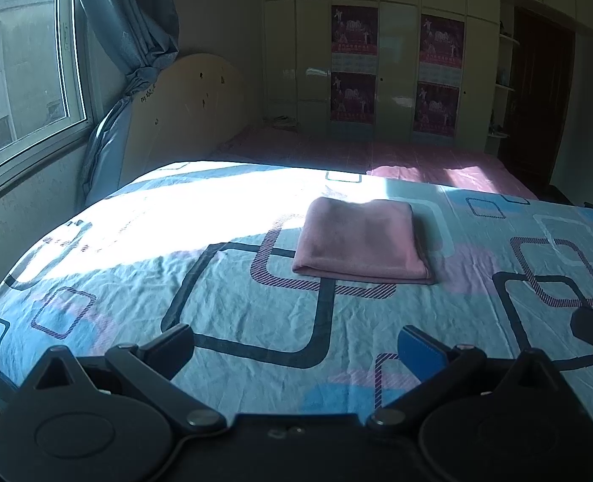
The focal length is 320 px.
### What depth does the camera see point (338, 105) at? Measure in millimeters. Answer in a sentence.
I'd say 2619 mm.

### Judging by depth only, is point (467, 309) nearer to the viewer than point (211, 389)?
no

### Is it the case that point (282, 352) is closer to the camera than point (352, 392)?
no

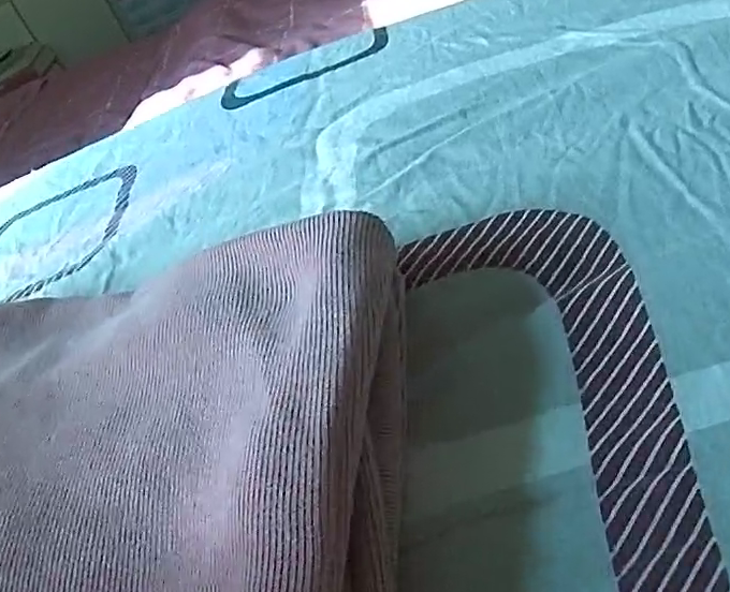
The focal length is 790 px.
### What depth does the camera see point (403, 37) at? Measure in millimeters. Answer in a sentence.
I'd say 453 mm.

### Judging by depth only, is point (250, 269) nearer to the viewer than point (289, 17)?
yes

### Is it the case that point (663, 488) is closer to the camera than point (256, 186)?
yes

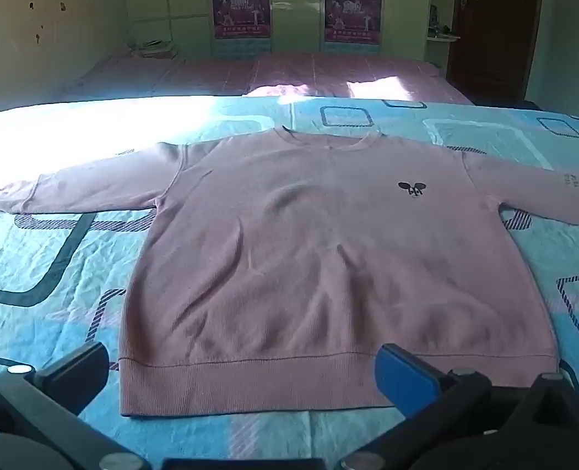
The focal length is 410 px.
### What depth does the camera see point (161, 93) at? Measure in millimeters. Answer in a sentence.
I'd say 1779 mm.

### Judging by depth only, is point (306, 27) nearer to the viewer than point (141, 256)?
no

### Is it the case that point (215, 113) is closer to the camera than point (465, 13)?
yes

